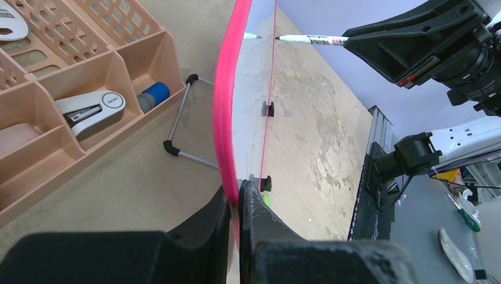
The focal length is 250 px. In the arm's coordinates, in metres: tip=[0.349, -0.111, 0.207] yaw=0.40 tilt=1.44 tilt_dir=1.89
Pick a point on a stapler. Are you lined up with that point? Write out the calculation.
Stapler: pixel (91, 109)
Going straight down, the gripper lands at: (150, 247)
Error right in the picture ~ -0.101 m
Error up in the picture ~ 0.115 m
Picture right, in the arm's axes = (cos(yaw), sin(yaw)) = (cos(0.40), sin(0.40)) = (0.921, 0.389)
Picture up, in the arm's axes = (-sin(yaw), cos(yaw)) = (-0.389, 0.921)
Move = error right * picture right + error up * picture up = -0.101 * (0.921, 0.389) + 0.115 * (-0.389, 0.921) = (-0.138, 0.067) m
New position = tip + move = (0.349, -0.111) + (-0.138, 0.067) = (0.211, -0.044) m
Length of the move = sqrt((-0.138)**2 + 0.067**2) = 0.153 m
Lined up (within 0.02 m)? 0.153 >= 0.02, so no
